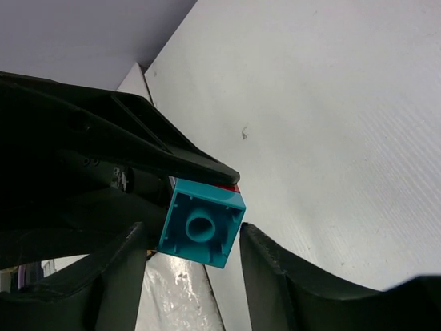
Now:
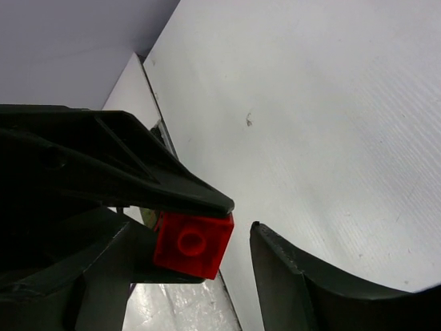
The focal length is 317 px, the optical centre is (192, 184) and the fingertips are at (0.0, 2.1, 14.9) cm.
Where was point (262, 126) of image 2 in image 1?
[256, 139]
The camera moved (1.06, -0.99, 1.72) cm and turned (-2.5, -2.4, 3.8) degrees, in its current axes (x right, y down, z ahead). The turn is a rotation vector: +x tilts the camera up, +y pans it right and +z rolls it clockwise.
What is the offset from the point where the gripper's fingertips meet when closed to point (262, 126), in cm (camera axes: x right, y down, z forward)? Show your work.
In image 1: (256, 139)
Lens distortion: small
With the camera's turn undone = (256, 139) rotated by (2.5, 2.4, -3.8) degrees = (267, 120)
Shift in y = 120 - 126 = -6 px, too small to triangulate
Depth ≈ 37.5 cm
Right of the camera = (x - centre x) * depth / focal length = (262 - 192) * 37.5 / 317 = 8.3 cm
Down from the camera = (y - centre y) * depth / focal length = (126 - 184) * 37.5 / 317 = -6.9 cm
Offset = (right, down, depth) - fingertips = (8.3, -6.9, 37.5) - (0.0, 2.1, 14.9) = (8.3, -9.0, 22.6) cm
Between the fingers? no
